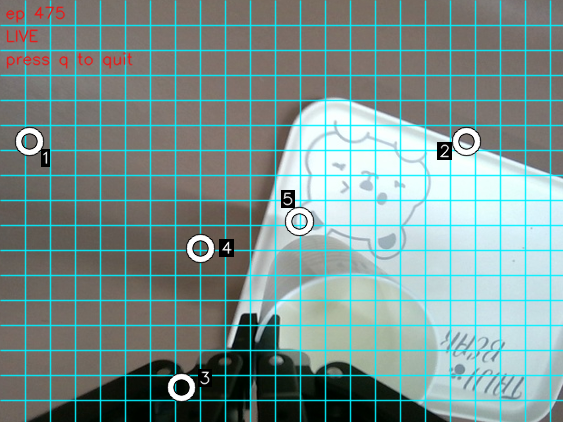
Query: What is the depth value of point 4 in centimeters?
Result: 25.5 cm
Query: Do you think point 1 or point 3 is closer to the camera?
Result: Point 3
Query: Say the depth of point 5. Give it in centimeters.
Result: 26.0 cm
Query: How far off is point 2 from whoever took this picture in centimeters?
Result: 27.6 cm
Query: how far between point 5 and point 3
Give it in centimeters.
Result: 16.3 cm
